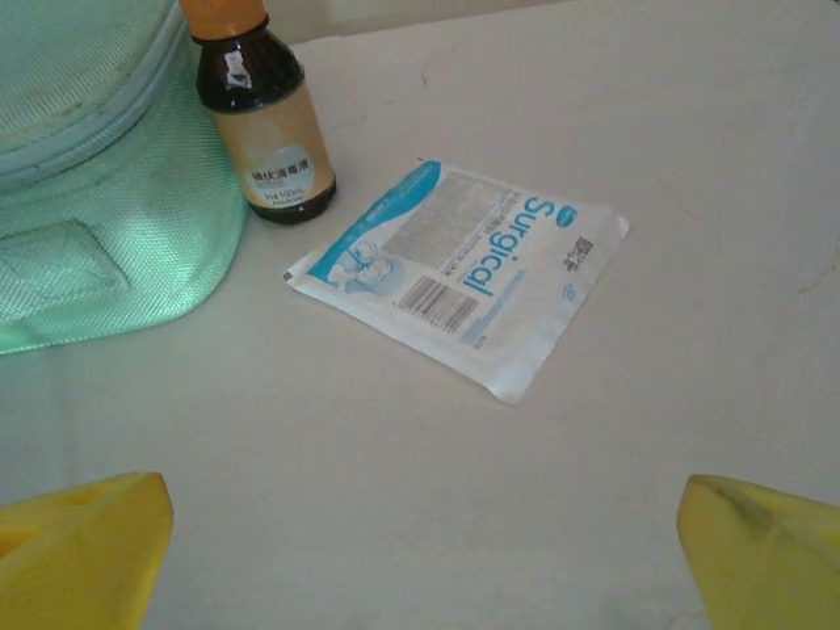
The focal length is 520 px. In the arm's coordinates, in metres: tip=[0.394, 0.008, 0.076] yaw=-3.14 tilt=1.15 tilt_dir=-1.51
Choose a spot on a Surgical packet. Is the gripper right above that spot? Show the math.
Surgical packet: pixel (460, 273)
Spot straight below the gripper: (452, 576)
Error right in the picture ≈ 0.007 m
Error up in the picture ≈ 0.111 m
Picture right, in the arm's axes = (cos(yaw), sin(yaw)) = (cos(-3.14), sin(-3.14)) = (-1.000, -0.002)
Picture up, in the arm's axes = (-sin(yaw), cos(yaw)) = (0.002, -1.000)
Move = error right · picture right + error up · picture up = 0.007 · (-1.000, -0.002) + 0.111 · (0.002, -1.000) = (-0.007, -0.111) m
Goal = tip + move = (0.394, 0.008) + (-0.007, -0.111) = (0.387, -0.103) m
Length of the move = √((-0.007)² + (-0.111)²) = 0.111 m
Lined up (within 0.02 m)? 0.111 ≥ 0.02, so no
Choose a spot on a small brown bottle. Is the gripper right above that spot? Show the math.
Small brown bottle: pixel (263, 125)
Spot straight below the gripper: (452, 576)
Error right in the picture ≈ -0.066 m
Error up in the picture ≈ 0.153 m
Picture right, in the arm's axes = (cos(yaw), sin(yaw)) = (cos(-3.14), sin(-3.14)) = (-1.000, -0.002)
Picture up, in the arm's axes = (-sin(yaw), cos(yaw)) = (0.002, -1.000)
Move = error right · picture right + error up · picture up = -0.066 · (-1.000, -0.002) + 0.153 · (0.002, -1.000) = (0.066, -0.153) m
Goal = tip + move = (0.394, 0.008) + (0.066, -0.153) = (0.460, -0.145) m
Length of the move = √(0.066² + (-0.153)²) = 0.167 m
Lined up (within 0.02 m)? 0.167 ≥ 0.02, so no
